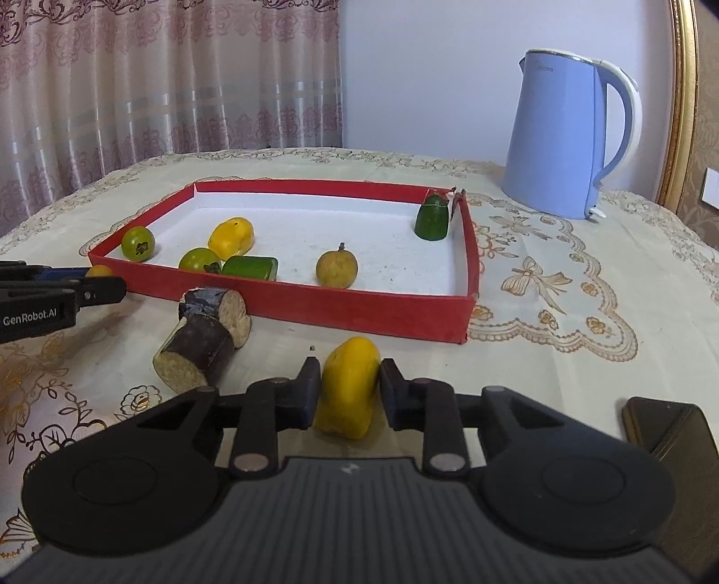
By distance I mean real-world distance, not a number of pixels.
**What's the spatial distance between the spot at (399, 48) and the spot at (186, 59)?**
Close to 30 inches.

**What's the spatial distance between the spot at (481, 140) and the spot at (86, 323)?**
Close to 47 inches.

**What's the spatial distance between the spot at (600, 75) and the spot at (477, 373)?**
Close to 16 inches.

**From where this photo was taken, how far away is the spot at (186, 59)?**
32 inches.

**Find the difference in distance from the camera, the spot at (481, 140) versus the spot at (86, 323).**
I'd say 33 inches.

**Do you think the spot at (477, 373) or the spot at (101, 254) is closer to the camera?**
The spot at (477, 373) is nearer.

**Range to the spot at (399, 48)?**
Approximately 40 inches.

